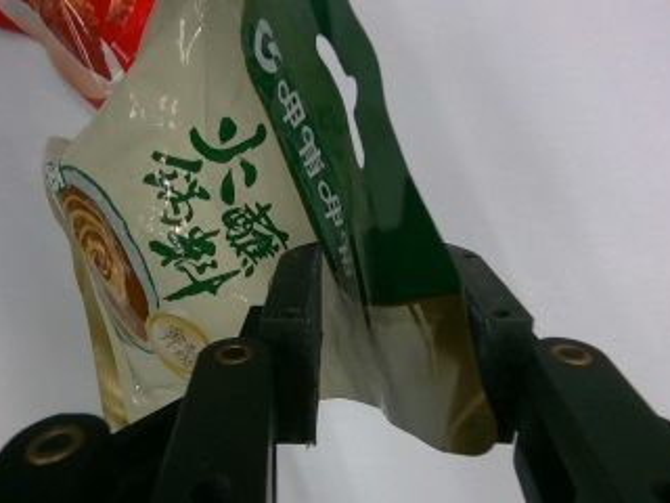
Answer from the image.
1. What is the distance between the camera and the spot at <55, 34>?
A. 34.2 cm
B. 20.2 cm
B
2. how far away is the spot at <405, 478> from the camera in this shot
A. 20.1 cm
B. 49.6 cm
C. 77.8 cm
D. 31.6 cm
A
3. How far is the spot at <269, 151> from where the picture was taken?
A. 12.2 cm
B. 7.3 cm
A
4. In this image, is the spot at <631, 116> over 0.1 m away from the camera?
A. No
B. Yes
B
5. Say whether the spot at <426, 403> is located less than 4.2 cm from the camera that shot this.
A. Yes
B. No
B
